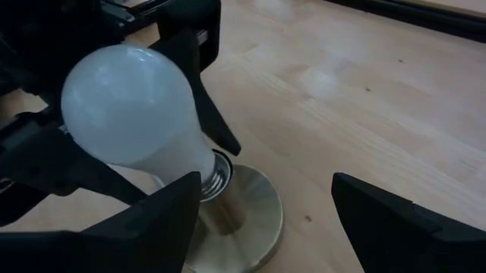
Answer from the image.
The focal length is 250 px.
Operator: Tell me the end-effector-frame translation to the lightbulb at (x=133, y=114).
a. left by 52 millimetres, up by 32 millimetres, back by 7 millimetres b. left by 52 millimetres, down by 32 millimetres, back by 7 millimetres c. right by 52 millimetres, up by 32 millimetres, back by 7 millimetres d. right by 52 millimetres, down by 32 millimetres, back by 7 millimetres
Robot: a.
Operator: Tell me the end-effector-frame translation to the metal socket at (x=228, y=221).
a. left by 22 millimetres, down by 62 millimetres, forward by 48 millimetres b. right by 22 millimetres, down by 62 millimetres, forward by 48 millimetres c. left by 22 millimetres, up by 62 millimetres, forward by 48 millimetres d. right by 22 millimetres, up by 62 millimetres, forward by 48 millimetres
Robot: a.
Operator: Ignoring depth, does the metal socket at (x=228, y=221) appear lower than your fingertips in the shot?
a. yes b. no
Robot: a.
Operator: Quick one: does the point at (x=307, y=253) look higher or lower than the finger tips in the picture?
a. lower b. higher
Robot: a.
